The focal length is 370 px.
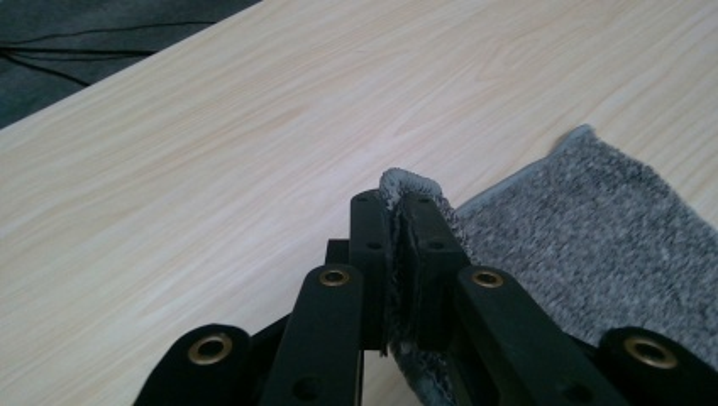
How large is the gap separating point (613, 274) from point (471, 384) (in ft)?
0.558

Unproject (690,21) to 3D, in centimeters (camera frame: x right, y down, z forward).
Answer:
(24.5, -13.5, 27.1)

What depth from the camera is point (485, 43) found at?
0.270m

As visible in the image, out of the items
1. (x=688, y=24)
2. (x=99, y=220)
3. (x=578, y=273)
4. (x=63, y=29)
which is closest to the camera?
(x=578, y=273)

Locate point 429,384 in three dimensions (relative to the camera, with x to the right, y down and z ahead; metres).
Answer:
(0.019, 0.048, 0.098)

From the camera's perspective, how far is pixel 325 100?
253 mm

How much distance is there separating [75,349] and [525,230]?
0.820ft

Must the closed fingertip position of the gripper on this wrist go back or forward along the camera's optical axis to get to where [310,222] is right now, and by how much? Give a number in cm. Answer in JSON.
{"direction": "forward", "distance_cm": 10.2}

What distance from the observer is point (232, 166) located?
0.767ft

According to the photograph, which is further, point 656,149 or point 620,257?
point 656,149

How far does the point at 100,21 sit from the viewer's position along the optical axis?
1265mm

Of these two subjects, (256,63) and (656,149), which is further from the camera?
(256,63)

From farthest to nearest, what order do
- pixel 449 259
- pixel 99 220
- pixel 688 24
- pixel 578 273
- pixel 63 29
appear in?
pixel 63 29
pixel 688 24
pixel 99 220
pixel 578 273
pixel 449 259

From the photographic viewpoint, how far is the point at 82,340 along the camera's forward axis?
19.2 cm

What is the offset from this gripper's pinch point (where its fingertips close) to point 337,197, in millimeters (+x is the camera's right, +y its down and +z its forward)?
(-22, -11, 108)

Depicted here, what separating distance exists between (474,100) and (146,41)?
1330 millimetres

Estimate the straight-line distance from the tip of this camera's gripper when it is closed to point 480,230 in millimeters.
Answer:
110

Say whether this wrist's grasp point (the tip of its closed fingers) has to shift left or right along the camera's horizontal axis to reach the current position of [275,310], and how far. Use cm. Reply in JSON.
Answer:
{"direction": "left", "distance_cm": 5.4}

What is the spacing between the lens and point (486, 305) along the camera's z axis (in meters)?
0.066

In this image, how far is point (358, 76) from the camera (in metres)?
0.261

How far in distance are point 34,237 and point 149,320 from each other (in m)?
0.096

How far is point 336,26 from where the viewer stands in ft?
0.935

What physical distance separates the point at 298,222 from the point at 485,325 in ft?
0.539

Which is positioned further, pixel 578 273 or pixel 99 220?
pixel 99 220

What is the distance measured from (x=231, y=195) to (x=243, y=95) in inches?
3.10

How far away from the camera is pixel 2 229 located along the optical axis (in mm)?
222

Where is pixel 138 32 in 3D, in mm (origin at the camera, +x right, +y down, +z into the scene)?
(-748, -577, 1233)
